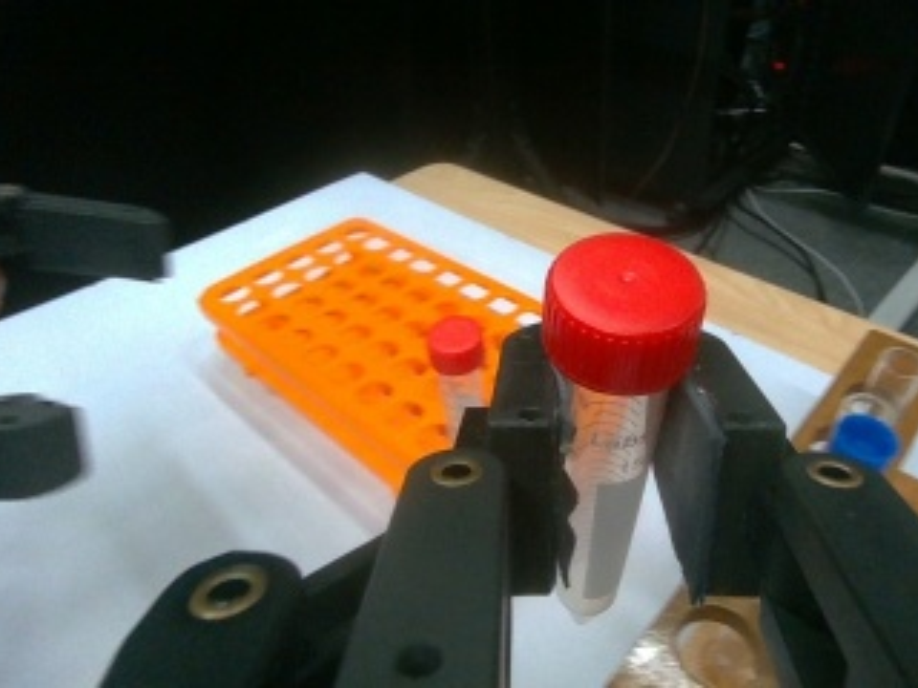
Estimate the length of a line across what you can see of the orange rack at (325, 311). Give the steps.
Physical span ≈ 12.6 cm
Edges: (296, 406), (423, 247)
Span in the image = √((423 - 296)² + (406 - 247)²) = 203 px
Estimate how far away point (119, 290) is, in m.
0.46
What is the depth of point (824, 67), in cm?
177.0
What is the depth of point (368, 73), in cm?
135.5
